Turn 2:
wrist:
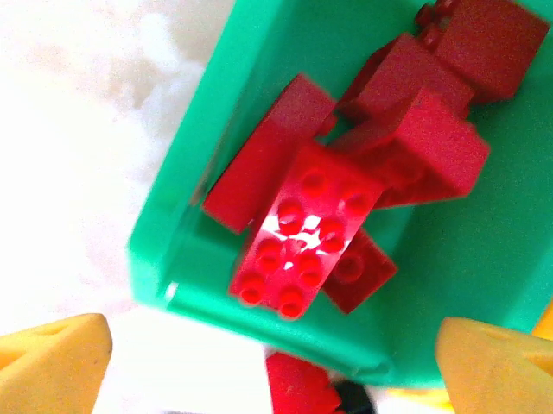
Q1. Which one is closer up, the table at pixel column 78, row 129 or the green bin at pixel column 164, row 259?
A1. green bin

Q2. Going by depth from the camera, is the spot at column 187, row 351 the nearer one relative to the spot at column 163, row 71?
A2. No.

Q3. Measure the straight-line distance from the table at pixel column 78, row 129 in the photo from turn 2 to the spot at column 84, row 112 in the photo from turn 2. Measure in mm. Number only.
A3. 9

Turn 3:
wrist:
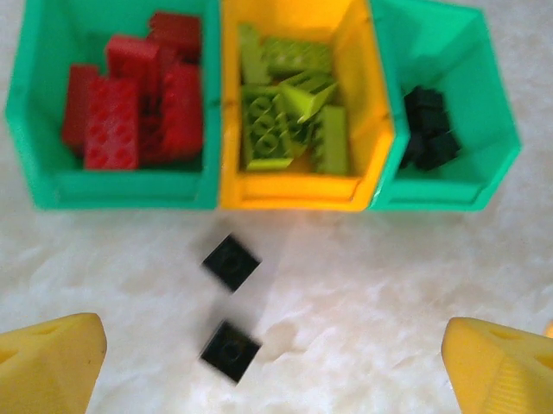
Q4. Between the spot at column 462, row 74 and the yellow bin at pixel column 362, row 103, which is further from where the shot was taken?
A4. spot at column 462, row 74

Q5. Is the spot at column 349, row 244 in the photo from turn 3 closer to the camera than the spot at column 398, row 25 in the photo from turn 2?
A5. No.

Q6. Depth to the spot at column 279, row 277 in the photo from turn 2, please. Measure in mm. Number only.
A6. 125

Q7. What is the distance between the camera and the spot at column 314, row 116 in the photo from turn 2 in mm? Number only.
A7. 129

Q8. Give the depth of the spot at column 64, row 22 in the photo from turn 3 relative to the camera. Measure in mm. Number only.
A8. 245

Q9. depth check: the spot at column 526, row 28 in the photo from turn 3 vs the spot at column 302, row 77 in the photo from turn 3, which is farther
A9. spot at column 526, row 28 in the photo from turn 3

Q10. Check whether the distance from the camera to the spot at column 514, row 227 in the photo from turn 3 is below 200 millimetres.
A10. No.

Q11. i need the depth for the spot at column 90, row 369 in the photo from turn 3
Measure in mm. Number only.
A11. 88

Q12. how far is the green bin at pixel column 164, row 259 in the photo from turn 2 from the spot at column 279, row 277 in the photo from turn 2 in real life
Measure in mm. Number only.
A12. 46

